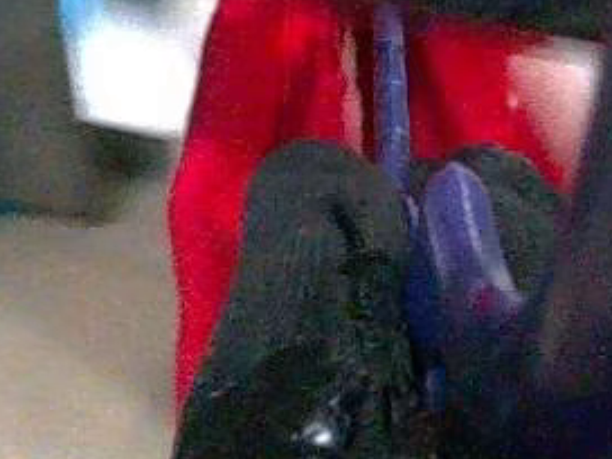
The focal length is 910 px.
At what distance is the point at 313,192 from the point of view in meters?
0.078

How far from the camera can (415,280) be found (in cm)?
7.0

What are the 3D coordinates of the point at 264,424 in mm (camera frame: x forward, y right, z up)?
(59, -3, -12)

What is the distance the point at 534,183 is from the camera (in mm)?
80

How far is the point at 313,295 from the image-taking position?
6.6 cm

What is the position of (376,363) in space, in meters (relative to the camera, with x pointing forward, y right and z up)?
(0.063, 0.005, -0.009)

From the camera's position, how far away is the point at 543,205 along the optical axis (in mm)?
76

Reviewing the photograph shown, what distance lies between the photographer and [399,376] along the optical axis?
0.064 meters

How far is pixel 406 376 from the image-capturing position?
0.065m

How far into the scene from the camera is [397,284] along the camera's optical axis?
71 mm

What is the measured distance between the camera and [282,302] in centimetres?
6.6
